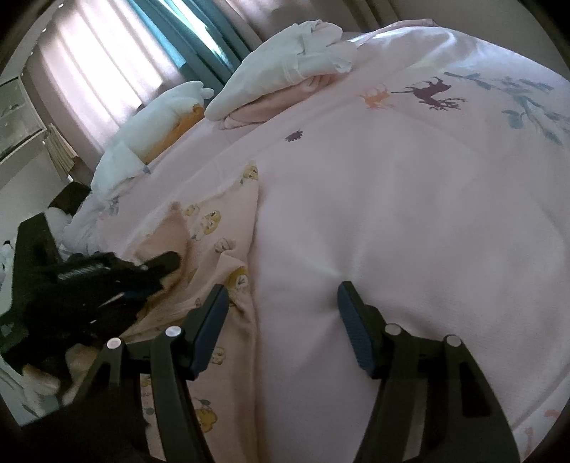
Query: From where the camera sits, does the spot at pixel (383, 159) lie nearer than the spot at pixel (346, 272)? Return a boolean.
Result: false
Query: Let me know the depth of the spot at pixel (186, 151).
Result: 0.44 metres
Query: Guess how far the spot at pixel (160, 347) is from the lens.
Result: 0.06 metres
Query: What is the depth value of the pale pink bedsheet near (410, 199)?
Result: 0.11 metres
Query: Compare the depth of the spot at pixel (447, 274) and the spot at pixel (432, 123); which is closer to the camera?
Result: the spot at pixel (447, 274)
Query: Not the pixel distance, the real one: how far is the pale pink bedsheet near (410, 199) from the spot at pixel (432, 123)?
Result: 0.10 metres
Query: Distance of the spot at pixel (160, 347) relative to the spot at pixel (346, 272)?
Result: 0.09 metres
